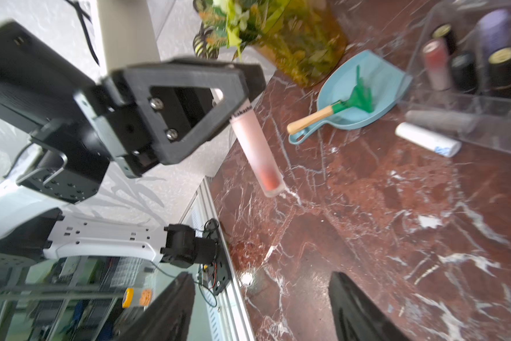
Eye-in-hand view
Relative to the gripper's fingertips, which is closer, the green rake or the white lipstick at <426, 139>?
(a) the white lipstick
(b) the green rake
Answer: (a) the white lipstick
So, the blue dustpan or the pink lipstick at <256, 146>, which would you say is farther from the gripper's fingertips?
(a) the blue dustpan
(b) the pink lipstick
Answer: (a) the blue dustpan
